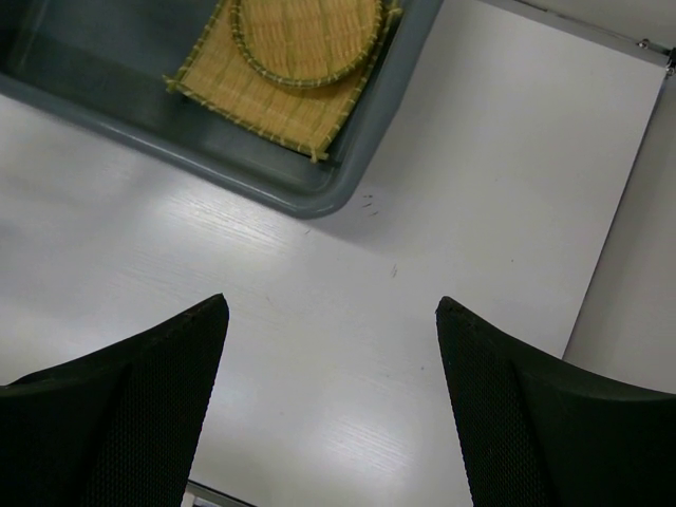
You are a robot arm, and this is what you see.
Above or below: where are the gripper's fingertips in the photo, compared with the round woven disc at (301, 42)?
below
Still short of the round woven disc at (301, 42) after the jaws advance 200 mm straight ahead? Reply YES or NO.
YES
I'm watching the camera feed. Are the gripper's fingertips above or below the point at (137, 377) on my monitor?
above
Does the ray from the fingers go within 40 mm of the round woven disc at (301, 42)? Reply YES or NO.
NO
